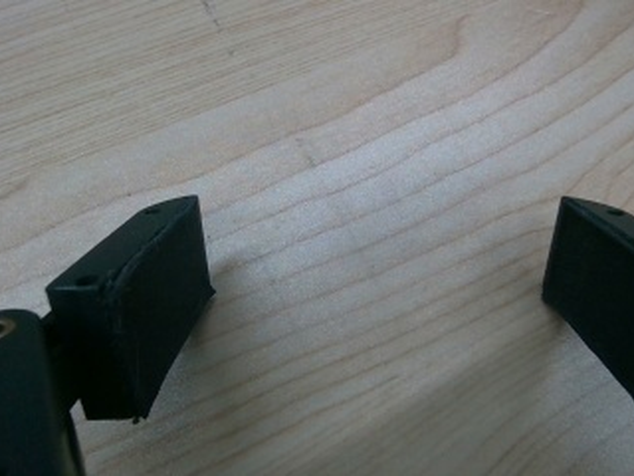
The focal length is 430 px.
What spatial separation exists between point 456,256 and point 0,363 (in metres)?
0.087

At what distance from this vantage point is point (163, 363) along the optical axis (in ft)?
0.248

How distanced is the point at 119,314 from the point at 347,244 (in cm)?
5.5

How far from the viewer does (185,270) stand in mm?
84

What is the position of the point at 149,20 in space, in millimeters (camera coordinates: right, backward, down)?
(-52, -137, -68)

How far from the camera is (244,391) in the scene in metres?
0.093

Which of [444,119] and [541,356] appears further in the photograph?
[444,119]

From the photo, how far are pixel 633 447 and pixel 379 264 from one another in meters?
0.065

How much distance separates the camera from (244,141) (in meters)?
0.118

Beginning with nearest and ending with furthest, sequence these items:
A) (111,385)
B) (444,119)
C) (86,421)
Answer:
(111,385) < (86,421) < (444,119)

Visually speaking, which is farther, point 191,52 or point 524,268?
point 191,52

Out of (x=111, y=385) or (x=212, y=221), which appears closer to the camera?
(x=111, y=385)

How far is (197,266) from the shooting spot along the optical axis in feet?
0.289

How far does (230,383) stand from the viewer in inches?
3.68

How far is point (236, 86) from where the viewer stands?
12.6 cm

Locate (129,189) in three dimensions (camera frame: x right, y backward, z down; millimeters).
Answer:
(-48, -114, -12)

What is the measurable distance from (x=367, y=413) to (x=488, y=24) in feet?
0.401

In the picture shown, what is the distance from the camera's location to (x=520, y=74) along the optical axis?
4.90 inches

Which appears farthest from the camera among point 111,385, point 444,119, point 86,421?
point 444,119

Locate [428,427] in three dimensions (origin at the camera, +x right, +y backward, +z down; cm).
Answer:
(2.3, -8.8, 3.9)

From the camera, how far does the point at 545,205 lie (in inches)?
4.21

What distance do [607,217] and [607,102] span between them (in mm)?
70

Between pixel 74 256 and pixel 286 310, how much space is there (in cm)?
5.3
